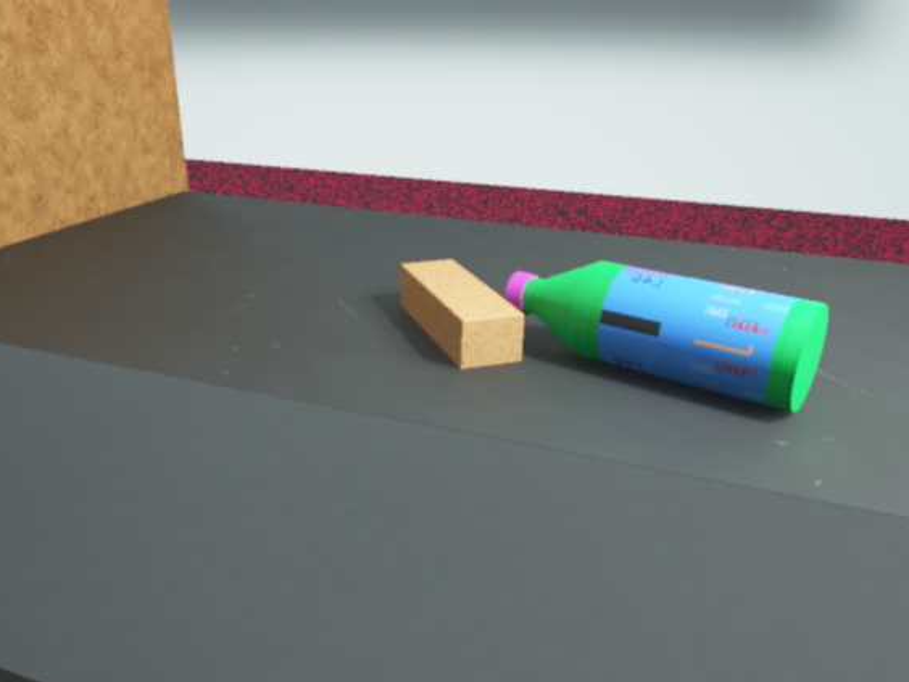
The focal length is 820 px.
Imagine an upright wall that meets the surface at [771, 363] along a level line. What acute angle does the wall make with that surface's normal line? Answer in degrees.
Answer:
82°.
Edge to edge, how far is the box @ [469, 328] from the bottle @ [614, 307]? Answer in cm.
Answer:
0.5 cm.
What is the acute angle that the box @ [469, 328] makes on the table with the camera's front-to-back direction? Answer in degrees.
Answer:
21°.
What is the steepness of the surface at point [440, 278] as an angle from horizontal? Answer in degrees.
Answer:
0°.
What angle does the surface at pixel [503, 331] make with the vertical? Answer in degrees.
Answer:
0°.
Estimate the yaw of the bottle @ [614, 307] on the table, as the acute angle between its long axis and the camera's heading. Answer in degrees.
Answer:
56°.
